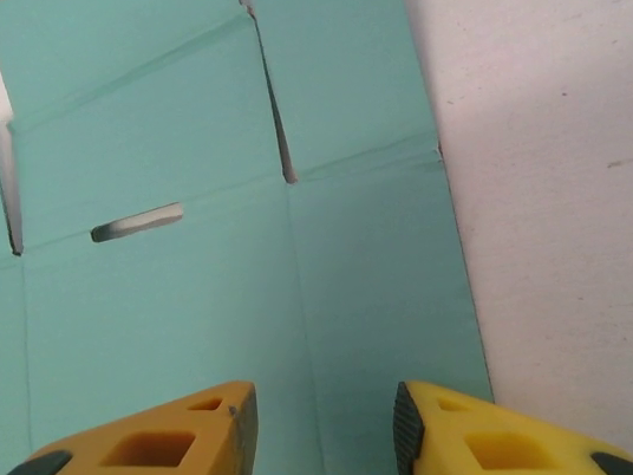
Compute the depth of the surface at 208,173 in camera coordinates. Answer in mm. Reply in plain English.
I'd say 129 mm.
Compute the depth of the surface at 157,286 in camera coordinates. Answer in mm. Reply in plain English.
I'd say 134 mm.
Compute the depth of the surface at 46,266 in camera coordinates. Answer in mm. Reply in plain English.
I'd say 160 mm.
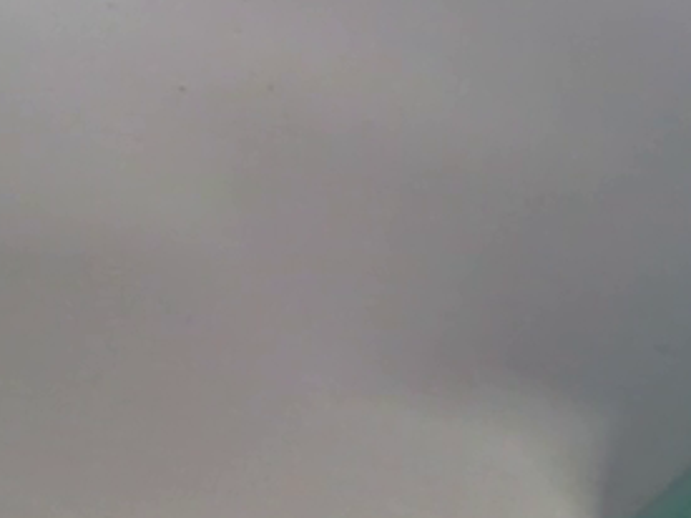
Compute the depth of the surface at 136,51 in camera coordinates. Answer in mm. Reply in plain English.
I'd say 219 mm.
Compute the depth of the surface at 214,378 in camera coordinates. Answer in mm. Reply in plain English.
I'd say 201 mm.
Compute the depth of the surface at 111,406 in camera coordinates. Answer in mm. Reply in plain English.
I'd say 192 mm.
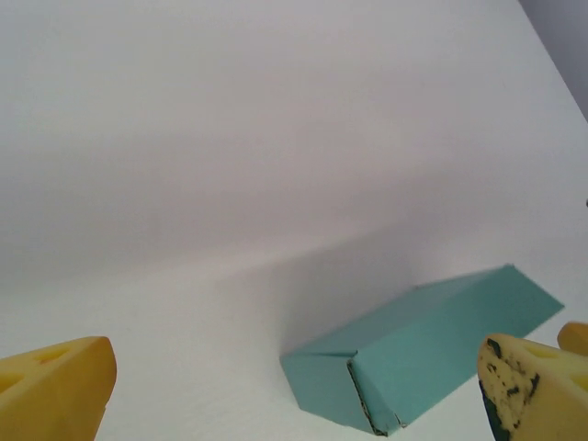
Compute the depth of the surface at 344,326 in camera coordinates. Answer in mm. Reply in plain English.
I'd say 290 mm.
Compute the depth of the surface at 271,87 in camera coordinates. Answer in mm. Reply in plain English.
I'd say 355 mm.
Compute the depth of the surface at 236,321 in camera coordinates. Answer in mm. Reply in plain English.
I'd say 268 mm.
